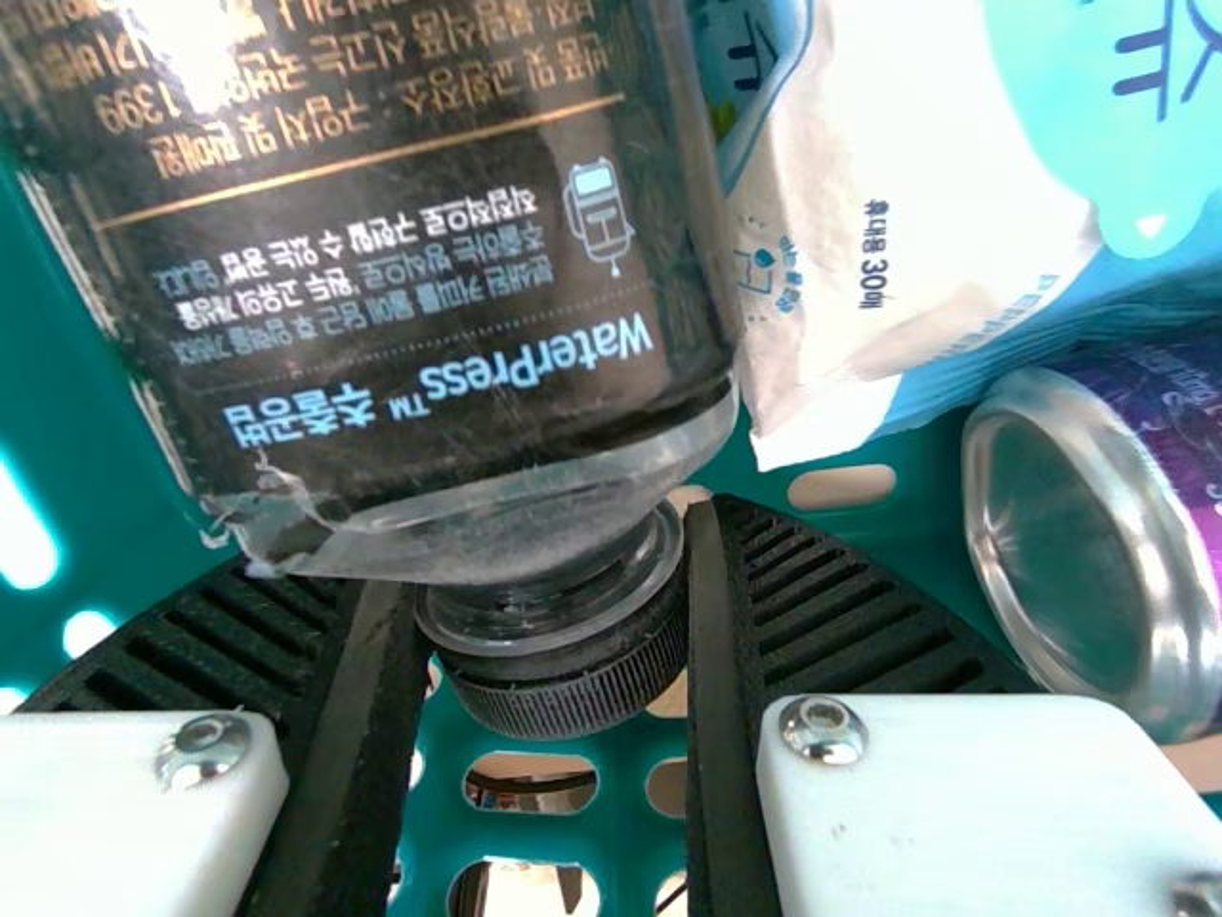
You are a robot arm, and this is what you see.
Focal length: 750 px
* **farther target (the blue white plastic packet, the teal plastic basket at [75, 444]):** the teal plastic basket
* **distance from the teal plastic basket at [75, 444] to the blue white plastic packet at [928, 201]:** 5.4 inches
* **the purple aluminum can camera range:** 3.7 inches
